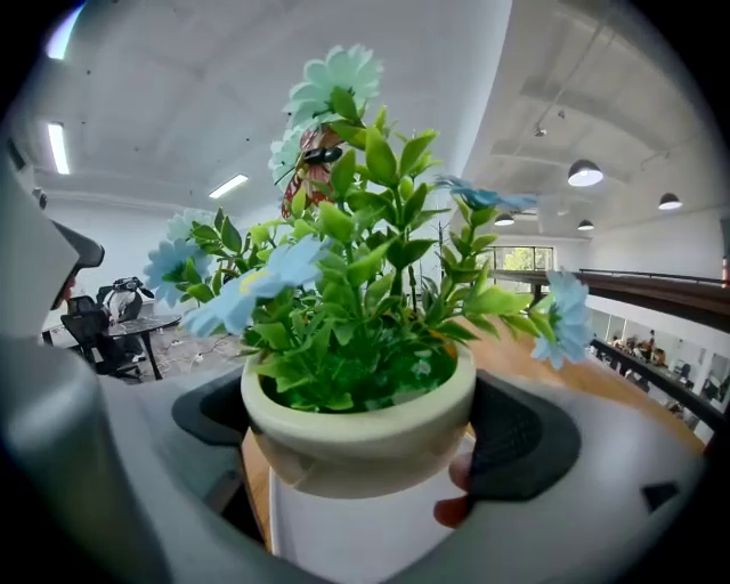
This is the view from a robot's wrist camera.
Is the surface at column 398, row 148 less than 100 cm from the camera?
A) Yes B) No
B
